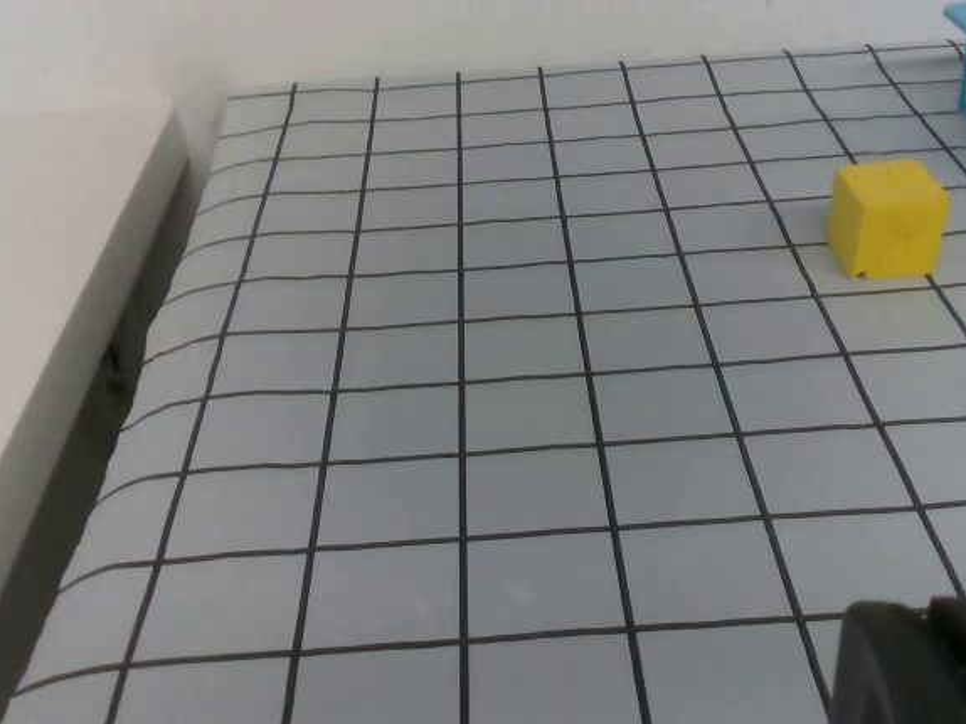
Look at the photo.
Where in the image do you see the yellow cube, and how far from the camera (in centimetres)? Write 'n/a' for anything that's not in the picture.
column 886, row 216, 43.4 centimetres
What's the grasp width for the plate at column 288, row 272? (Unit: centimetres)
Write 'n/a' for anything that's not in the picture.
n/a
